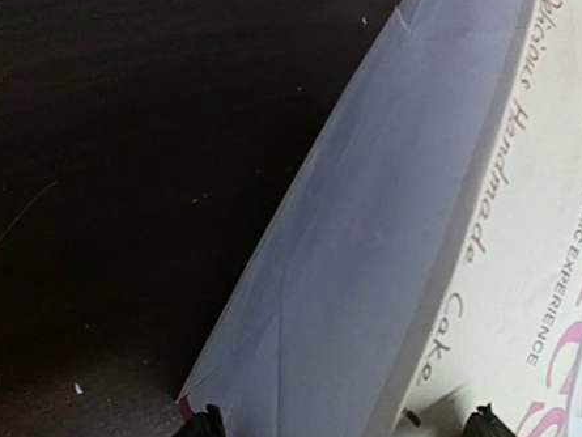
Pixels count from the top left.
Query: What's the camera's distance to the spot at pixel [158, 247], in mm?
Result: 170 millimeters.
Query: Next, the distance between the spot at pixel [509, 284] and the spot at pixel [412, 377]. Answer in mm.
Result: 32 millimeters.
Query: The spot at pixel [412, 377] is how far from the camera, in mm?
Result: 81 millimeters.
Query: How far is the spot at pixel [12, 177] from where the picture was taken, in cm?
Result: 14.4 centimeters.
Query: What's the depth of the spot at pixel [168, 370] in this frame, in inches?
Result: 6.4 inches.
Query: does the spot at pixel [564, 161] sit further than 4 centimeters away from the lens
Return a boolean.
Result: True
